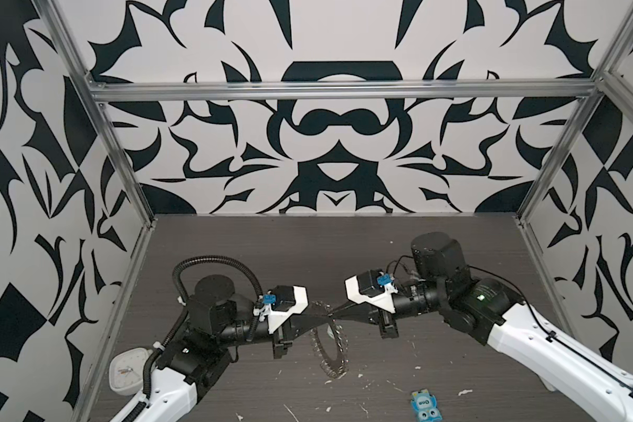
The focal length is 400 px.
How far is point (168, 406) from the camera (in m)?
0.51
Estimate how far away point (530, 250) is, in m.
1.20
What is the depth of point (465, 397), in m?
0.88
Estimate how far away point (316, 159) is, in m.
1.11
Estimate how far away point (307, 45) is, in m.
0.89
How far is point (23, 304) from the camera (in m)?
0.78
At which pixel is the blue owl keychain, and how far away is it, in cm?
(425, 405), 85.0 cm
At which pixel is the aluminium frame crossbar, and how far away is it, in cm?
(96, 90), 92.8 cm
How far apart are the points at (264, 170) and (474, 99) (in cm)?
58.3
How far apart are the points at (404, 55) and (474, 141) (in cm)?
32.4
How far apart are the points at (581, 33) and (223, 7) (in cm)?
77.7
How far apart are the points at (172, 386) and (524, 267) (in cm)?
100.6
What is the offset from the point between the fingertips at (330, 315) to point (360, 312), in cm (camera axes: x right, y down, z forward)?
4.5, -1.2, -4.1
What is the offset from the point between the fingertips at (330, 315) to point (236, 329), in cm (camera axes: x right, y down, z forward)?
-14.8, 1.5, -4.4
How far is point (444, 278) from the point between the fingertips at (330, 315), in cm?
19.6
